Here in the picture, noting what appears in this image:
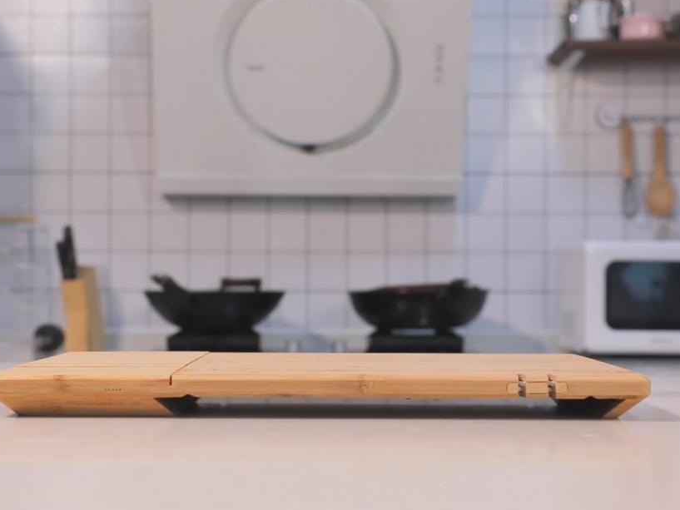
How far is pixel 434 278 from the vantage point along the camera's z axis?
2641mm

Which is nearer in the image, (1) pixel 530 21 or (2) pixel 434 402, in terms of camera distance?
(2) pixel 434 402

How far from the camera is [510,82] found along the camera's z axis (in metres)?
2.65

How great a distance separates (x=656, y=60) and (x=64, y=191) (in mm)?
1697

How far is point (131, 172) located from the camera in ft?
8.54

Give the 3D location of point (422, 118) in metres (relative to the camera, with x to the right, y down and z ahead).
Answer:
(0.21, -0.35, 2.43)

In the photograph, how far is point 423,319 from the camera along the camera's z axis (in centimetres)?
221

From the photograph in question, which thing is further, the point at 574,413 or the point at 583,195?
the point at 583,195

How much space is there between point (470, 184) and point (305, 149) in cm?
49

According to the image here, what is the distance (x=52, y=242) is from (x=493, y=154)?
4.14 ft

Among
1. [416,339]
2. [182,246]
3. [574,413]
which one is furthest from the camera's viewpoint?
[182,246]

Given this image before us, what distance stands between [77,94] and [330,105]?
746 mm

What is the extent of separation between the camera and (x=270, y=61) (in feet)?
7.76

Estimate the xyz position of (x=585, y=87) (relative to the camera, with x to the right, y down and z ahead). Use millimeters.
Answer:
(689, -470, 2657)

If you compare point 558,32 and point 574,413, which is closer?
point 574,413

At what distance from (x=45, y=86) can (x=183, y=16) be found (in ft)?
1.74

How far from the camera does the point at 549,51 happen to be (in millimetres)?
2655

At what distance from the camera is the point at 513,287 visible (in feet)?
8.68

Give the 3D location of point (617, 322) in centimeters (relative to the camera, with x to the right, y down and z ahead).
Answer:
(67, 16, 228)

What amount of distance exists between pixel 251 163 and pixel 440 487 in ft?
6.80

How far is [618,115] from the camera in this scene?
104 inches

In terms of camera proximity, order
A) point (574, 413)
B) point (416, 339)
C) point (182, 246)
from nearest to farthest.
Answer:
point (574, 413)
point (416, 339)
point (182, 246)

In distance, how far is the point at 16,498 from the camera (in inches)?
15.5
